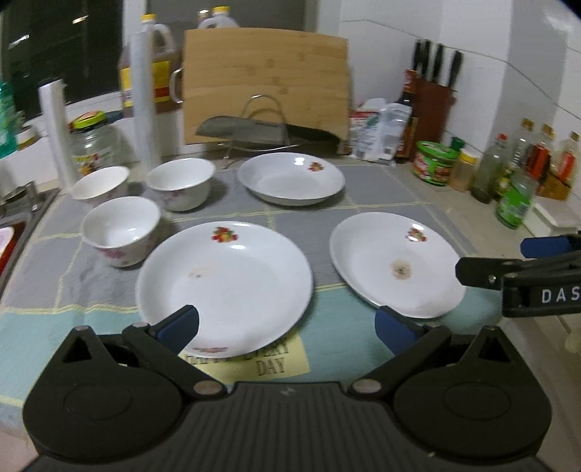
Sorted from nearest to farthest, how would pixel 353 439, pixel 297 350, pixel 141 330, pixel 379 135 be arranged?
pixel 353 439 < pixel 141 330 < pixel 297 350 < pixel 379 135

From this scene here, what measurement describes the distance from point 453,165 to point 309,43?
41.9 cm

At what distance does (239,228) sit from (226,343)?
146 millimetres

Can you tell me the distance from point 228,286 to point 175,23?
23.43 inches

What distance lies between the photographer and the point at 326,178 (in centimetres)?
48.0

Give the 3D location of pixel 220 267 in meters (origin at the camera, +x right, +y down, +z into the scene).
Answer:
(-0.078, 0.029, 0.308)

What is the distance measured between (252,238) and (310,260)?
0.249 feet

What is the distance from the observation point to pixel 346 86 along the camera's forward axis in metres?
0.516

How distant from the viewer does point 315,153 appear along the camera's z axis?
24.12 inches

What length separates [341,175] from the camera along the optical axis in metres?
0.458

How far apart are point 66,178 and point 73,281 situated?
32.4 centimetres

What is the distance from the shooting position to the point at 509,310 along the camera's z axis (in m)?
0.085

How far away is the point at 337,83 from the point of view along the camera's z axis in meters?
0.509

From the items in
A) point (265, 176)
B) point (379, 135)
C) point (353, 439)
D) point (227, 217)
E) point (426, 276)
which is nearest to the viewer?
point (353, 439)

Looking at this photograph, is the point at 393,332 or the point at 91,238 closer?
the point at 393,332

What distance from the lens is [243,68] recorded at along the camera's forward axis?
449 millimetres

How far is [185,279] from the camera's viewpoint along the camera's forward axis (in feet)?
0.945

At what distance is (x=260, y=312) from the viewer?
0.267 m

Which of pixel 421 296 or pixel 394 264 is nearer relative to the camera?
pixel 421 296

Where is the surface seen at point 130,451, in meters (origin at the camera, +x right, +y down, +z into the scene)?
(-0.031, 0.041, 0.034)

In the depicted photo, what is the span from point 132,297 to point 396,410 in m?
0.293

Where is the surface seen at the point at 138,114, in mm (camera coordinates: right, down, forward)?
(-282, -243, 415)

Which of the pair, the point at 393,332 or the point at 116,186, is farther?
the point at 116,186
